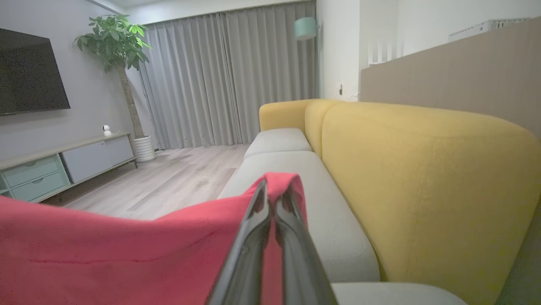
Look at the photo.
Need the closer of the surface at 286,51 and the surface at 89,112 to the camera.
surface at 89,112
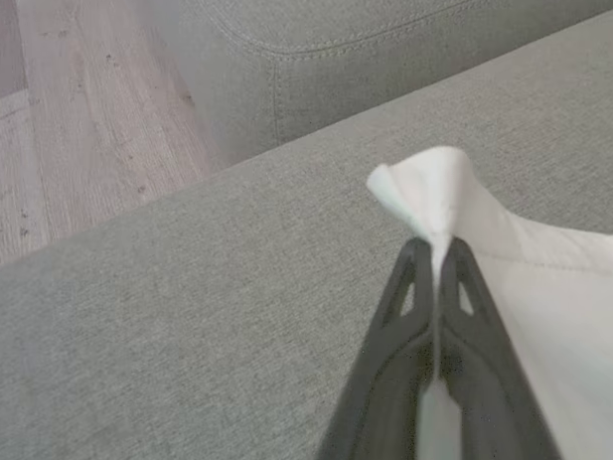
Need the closer of the surface at 421,80 and the surface at 505,171 to the camera.
surface at 505,171
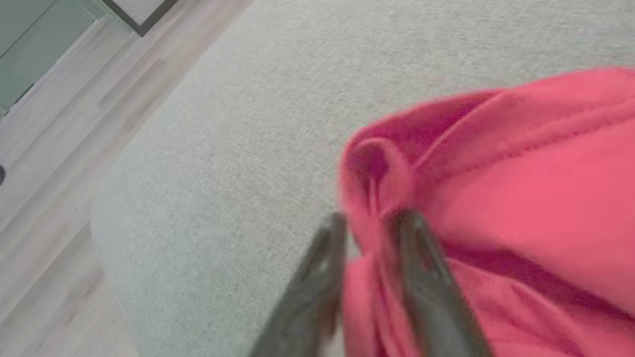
Need the closer of the surface at 366,75 and the surface at 547,1 to the camera.
surface at 547,1
